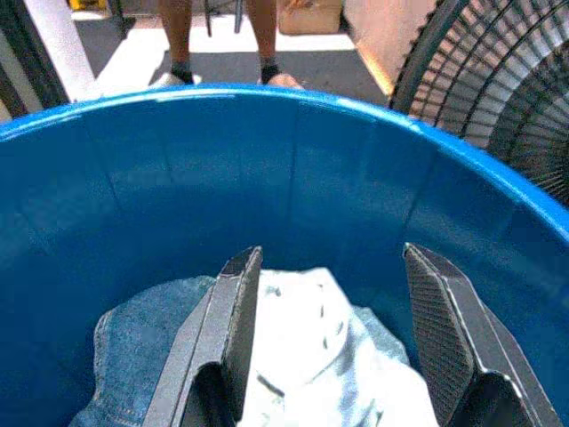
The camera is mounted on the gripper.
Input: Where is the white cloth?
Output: inside the blue container
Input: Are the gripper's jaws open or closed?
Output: open
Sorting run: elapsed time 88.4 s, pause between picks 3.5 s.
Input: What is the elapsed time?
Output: The elapsed time is 88.4 s.
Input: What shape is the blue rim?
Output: The blue rim is curved, like part of a circle.
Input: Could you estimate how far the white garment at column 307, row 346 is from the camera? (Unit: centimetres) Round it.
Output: Somewhere near 20 cm.
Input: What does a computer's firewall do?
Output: filters network traffic
